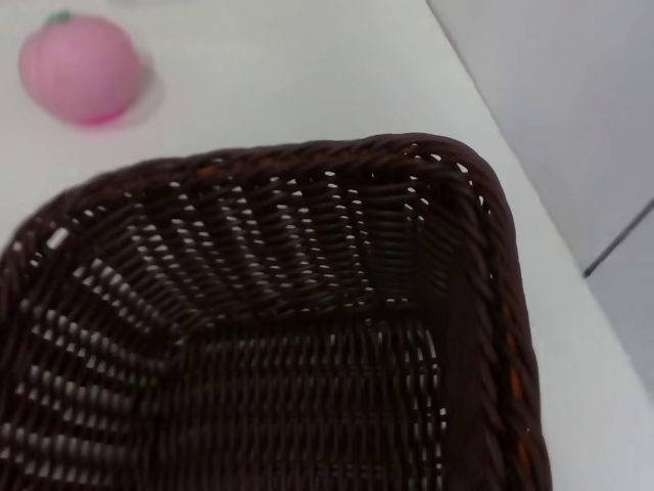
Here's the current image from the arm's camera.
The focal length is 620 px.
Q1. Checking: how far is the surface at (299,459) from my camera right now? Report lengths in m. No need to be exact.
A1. Roughly 0.31 meters from the viewpoint.

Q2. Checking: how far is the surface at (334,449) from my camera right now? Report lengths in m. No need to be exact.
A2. Roughly 0.32 meters from the viewpoint.

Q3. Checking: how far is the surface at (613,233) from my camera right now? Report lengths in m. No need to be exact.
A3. Roughly 0.35 meters from the viewpoint.

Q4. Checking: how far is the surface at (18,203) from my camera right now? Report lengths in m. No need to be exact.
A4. Roughly 0.38 meters from the viewpoint.

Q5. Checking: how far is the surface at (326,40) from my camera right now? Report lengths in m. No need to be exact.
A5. Roughly 0.48 meters from the viewpoint.

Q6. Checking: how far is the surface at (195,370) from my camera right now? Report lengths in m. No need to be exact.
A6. Roughly 0.34 meters from the viewpoint.

